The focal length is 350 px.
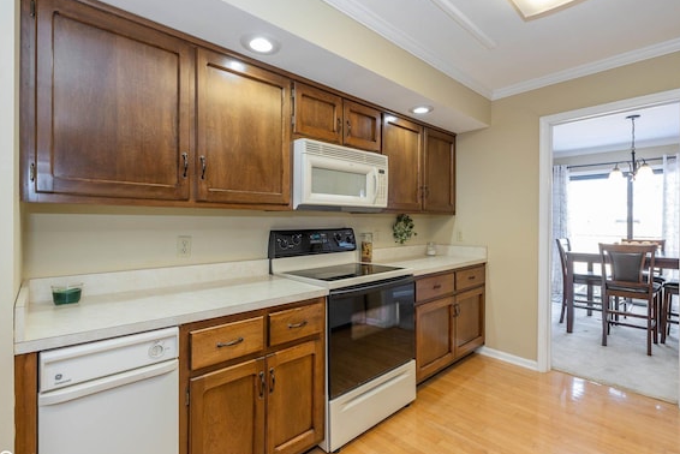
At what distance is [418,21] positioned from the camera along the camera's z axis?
201 cm

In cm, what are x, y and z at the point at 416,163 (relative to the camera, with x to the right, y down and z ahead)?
(65, -53, 293)

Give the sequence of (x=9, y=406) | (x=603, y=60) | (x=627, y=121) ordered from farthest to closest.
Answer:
1. (x=627, y=121)
2. (x=603, y=60)
3. (x=9, y=406)

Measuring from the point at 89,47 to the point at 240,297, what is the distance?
3.88 feet

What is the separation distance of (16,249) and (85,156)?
1.45 ft

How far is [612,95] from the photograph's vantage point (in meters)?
2.53

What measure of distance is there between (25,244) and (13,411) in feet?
2.43

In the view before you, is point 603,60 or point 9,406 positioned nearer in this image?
point 9,406

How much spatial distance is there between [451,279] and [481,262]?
1.82ft

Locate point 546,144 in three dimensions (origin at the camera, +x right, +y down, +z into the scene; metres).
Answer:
(1.72, -0.68, 2.86)

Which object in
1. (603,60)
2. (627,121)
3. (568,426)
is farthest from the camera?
(627,121)

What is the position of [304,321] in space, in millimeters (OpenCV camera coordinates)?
(-173, 468, 1731)

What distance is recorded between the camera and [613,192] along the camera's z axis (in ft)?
17.4

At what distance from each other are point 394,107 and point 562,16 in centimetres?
112

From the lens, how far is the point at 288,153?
203cm

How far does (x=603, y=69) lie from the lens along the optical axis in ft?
8.38

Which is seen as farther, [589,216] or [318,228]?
[589,216]

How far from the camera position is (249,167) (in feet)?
6.12

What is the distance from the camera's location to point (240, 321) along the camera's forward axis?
59.2 inches

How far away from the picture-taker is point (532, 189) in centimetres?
291

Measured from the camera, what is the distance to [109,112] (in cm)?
145

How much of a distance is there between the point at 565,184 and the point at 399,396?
5150mm

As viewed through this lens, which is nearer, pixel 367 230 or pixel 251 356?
pixel 251 356
